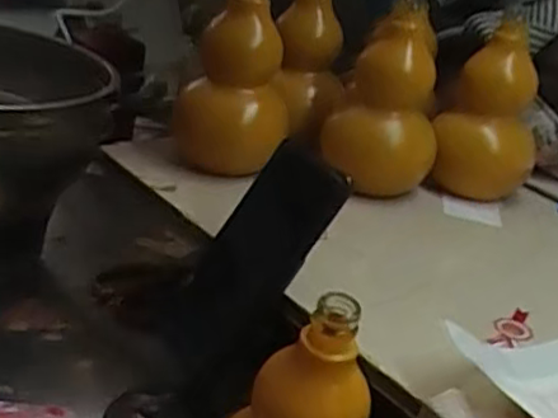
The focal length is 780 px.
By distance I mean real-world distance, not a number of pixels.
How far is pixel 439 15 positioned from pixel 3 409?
60.7 centimetres

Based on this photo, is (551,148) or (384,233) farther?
(551,148)

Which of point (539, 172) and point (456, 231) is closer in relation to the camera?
point (456, 231)

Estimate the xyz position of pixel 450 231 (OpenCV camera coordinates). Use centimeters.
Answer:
(14.8, 2.0, 67.8)

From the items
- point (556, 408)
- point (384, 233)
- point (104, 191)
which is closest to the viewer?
point (556, 408)

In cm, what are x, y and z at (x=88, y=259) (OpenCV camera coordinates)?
(-20.3, 5.4, 83.3)

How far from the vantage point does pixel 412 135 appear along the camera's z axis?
70.1 centimetres

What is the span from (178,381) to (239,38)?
29.3 centimetres

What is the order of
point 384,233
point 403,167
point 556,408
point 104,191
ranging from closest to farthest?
point 556,408 < point 384,233 < point 403,167 < point 104,191

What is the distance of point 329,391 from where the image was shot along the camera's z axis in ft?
1.427

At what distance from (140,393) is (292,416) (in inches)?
7.00

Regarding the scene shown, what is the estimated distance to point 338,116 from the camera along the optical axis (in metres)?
0.671

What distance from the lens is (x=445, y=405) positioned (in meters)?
0.401

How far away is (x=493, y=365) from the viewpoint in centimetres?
47.6

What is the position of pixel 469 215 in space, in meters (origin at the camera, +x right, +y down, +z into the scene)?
(0.171, 0.006, 0.704)

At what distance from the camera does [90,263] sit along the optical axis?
2.736 feet

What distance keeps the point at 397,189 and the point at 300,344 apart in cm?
32.3

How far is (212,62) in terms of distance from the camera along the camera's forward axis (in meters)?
0.745

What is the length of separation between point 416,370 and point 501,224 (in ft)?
0.875

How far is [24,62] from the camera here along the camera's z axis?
70.3 centimetres

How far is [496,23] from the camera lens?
0.702 m

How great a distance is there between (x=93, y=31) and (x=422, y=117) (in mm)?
416
